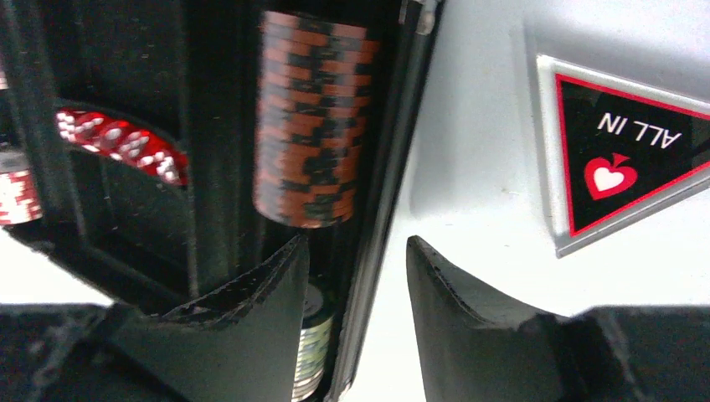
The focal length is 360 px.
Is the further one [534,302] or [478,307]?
[534,302]

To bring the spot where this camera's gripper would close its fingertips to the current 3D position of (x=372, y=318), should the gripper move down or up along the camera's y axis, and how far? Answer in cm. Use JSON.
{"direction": "down", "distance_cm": 4.3}

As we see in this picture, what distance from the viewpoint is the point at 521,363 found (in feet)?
0.163

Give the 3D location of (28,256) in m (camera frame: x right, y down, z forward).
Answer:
(-0.321, 0.054, 0.348)

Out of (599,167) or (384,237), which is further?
(384,237)

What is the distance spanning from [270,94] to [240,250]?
103 millimetres

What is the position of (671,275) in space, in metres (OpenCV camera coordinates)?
(0.108, 0.026, 0.123)

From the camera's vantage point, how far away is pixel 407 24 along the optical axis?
0.100m

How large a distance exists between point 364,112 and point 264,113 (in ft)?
0.108

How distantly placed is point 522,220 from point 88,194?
25.1 centimetres

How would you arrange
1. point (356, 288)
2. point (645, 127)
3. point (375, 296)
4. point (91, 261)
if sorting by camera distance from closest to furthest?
point (645, 127) < point (356, 288) < point (375, 296) < point (91, 261)

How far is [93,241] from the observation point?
0.780ft

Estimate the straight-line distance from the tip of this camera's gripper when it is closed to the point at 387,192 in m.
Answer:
0.033

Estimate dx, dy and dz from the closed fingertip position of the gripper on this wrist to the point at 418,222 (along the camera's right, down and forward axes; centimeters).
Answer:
(2.7, -0.9, 0.8)

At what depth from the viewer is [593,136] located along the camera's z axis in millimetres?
114

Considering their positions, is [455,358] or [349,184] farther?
[349,184]

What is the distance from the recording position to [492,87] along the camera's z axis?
0.126 meters

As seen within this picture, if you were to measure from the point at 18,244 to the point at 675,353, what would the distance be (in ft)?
1.587

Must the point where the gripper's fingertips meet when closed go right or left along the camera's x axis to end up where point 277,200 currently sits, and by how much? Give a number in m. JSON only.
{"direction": "left", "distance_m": 0.027}

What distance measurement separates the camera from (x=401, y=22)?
0.331 feet

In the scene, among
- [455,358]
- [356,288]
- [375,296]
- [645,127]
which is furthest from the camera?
[375,296]

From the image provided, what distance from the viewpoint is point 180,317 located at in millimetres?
70

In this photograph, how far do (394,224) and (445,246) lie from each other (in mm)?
24

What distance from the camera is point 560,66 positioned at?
111 millimetres

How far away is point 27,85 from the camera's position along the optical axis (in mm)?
211

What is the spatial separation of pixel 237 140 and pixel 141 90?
0.067 m

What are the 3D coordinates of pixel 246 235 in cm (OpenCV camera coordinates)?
(-5.8, 1.8, 18.8)
